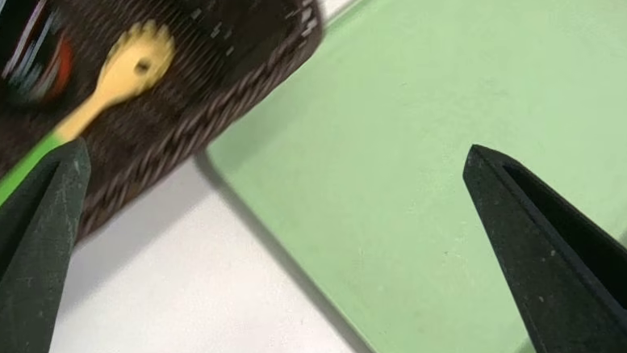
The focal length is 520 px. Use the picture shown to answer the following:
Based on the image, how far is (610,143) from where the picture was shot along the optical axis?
43.8 cm

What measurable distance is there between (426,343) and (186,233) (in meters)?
0.18

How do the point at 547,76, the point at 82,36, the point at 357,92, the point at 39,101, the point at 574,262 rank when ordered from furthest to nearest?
the point at 547,76 → the point at 357,92 → the point at 82,36 → the point at 39,101 → the point at 574,262

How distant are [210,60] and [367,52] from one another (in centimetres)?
12.2

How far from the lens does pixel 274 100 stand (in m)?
0.38

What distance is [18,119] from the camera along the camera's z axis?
0.33 metres

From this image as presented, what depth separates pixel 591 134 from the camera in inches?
17.19

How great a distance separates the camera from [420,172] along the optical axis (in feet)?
1.30

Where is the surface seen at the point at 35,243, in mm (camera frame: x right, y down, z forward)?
(-47, 11, 82)

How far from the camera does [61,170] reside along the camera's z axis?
0.10m

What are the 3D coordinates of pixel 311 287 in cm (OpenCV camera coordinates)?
(-0.3, 7.6, 35.9)

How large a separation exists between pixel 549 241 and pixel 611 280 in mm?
11

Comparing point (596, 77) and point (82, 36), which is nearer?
point (82, 36)

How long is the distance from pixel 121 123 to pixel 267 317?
166 mm

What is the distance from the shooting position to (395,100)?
1.334ft

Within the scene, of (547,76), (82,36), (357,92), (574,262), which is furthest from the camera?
(547,76)

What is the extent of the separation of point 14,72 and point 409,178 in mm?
273

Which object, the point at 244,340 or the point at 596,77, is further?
the point at 596,77

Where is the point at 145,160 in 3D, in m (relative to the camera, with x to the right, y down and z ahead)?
(-0.085, -0.008, 0.255)

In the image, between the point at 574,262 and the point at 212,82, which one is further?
the point at 212,82

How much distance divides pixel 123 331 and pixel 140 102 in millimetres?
156

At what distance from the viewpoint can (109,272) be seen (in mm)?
329

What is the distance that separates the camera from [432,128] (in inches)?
16.06
